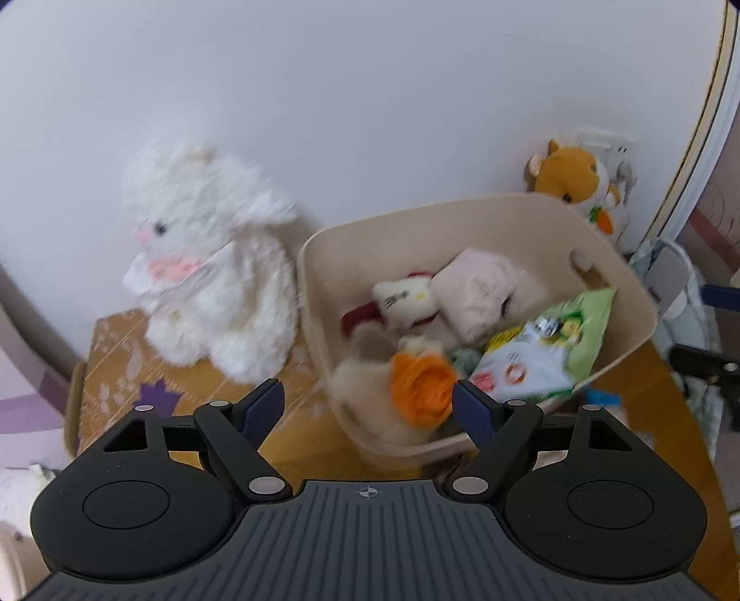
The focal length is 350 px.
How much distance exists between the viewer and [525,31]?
210mm

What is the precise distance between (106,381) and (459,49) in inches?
20.60

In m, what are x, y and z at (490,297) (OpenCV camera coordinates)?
(0.119, -0.008, 0.331)

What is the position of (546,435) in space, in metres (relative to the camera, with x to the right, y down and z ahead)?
(0.048, 0.036, 0.081)

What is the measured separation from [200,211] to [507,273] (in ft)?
0.951

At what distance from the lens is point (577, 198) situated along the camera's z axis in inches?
13.34

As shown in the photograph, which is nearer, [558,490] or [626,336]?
[558,490]

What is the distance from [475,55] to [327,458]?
15.53 inches

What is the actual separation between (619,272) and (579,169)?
0.126 meters

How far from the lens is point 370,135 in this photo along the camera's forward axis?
0.290m

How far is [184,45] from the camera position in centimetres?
19.6

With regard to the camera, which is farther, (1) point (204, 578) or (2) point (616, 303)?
(2) point (616, 303)

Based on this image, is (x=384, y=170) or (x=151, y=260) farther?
(x=384, y=170)

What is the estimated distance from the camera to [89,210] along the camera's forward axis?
0.961ft

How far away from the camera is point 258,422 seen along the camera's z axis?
104 mm

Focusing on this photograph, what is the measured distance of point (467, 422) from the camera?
11.4cm

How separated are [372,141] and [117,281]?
379 millimetres

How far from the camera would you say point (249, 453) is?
71 millimetres

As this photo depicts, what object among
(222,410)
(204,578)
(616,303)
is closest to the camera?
(204,578)

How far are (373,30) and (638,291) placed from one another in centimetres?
34.0

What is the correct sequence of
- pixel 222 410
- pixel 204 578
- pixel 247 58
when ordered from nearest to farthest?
1. pixel 204 578
2. pixel 222 410
3. pixel 247 58

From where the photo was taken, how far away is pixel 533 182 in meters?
0.337

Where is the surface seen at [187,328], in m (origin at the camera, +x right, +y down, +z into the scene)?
(-0.180, 0.022, 0.300)
